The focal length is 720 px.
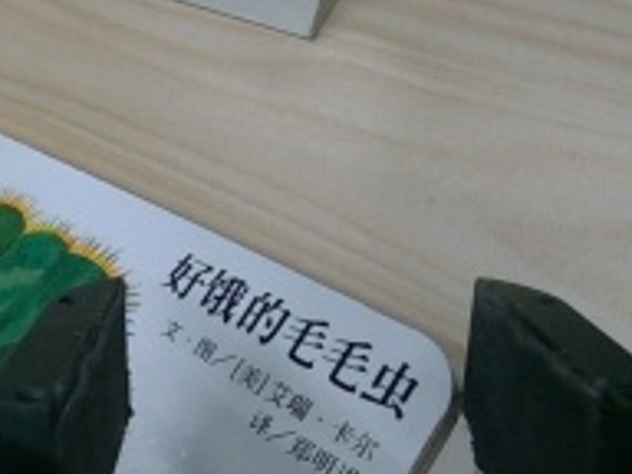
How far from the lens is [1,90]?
0.708 ft

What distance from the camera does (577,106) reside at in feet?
0.586

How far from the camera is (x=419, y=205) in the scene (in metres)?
0.175

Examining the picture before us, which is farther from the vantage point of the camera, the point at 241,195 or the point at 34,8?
the point at 34,8

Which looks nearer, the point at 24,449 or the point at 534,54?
the point at 24,449

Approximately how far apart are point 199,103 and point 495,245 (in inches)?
3.49

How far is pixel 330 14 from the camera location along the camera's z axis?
20.4 cm

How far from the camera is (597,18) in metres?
0.188

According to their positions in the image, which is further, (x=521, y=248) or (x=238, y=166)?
(x=238, y=166)

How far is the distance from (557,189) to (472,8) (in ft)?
0.187

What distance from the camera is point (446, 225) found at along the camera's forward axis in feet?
0.562

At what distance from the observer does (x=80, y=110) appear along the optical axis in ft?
0.677

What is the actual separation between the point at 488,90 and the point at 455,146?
0.017 metres

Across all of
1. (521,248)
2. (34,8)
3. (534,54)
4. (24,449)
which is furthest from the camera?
(34,8)

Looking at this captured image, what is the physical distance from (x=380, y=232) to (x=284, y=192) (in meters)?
0.027

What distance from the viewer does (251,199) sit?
0.184m

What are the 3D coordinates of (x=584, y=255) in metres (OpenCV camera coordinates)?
(0.058, 0.004, 0.163)

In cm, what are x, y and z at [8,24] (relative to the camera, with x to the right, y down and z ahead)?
(-10.1, -6.9, 22.8)

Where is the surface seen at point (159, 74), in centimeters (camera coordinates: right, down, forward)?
(-4.6, -4.7, 20.7)

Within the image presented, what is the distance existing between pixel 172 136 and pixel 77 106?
0.034m

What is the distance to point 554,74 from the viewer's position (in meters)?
0.184

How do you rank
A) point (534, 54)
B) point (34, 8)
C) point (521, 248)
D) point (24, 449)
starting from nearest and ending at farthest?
point (24, 449)
point (521, 248)
point (534, 54)
point (34, 8)
